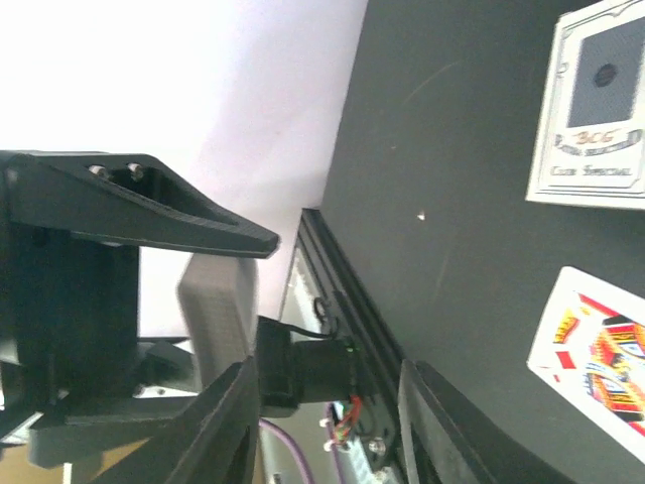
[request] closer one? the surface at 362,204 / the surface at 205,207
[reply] The surface at 205,207
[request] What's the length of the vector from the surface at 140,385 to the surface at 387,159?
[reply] 0.303 metres
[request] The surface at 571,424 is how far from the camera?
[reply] 0.192 metres
